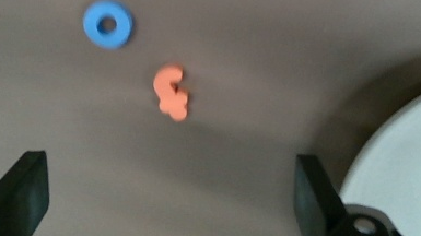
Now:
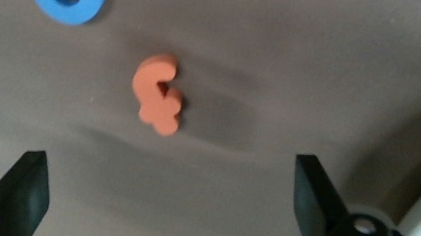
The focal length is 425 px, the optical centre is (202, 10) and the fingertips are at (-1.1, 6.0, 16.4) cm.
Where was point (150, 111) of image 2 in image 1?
[166, 104]
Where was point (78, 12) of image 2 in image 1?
[114, 39]
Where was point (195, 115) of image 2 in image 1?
[197, 105]
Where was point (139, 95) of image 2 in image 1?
[158, 93]
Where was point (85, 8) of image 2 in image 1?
[119, 36]
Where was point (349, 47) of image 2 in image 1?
[304, 47]
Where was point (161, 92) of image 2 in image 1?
[173, 90]
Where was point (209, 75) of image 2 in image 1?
[206, 76]
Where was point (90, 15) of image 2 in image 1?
[122, 41]
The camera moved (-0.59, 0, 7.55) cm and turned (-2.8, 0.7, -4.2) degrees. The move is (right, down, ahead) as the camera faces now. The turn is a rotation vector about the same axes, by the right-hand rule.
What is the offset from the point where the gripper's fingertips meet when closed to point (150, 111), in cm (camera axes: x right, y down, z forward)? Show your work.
Match in image 1: (166, 104)
Lens distortion: small
Corrected for the turn = (166, 104) rotated by (2.8, -0.7, 4.2) degrees = (155, 80)
Disparity in y = 80 - 111 = -31 px
Pixels from centre = 80 - 10 = 70 px
Depth = (focal length * move down - pixels from centre * move ahead) / disparity = (425 * 0 - 70 * 7.55) / (-31) = (0 - 528.5) / (-31) = -528.5 / (-31) = 17.0 cm
Right of the camera = (x - centre x) * depth / focal length = (150 - 202) * 17.0 / 425 = -2.1 cm
Down from the camera = (y - centre y) * depth / focal length = (111 - 10) * 17.0 / 425 = 4.0 cm
Offset = (right, down, depth) - fingertips = (-2.1, 4.0, 17.0) - (-1.1, 6.0, 16.4) = (-1.0, -2.0, 0.6) cm
Is that point where the fingertips would close? no
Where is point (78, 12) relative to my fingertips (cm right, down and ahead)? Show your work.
Match in image 1: (114, 39)
Lens distortion: small
Corrected for the turn = (114, 39) rotated by (2.8, -0.7, 4.2) degrees = (108, 12)
Disparity in x = 108 - 78 = 30 px
Pixels from centre = 108 - 202 = -94 px
Depth = (focal length * move right - pixels from centre * move ahead) / disparity = (425 * (-0.59) - (-94) * 7.55) / 30 = (-250.75 - (-709.7)) / 30 = 458.95 / 30 = 15.3 cm
Right of the camera = (x - centre x) * depth / focal length = (78 - 202) * 15.3 / 425 = -4.5 cm
Down from the camera = (y - centre y) * depth / focal length = (12 - 10) * 15.3 / 425 = 0.1 cm
Offset = (right, down, depth) - fingertips = (-4.5, 0.1, 15.3) - (-1.1, 6.0, 16.4) = (-3.4, -5.9, -1.1) cm
Is that point where the fingertips would close? no
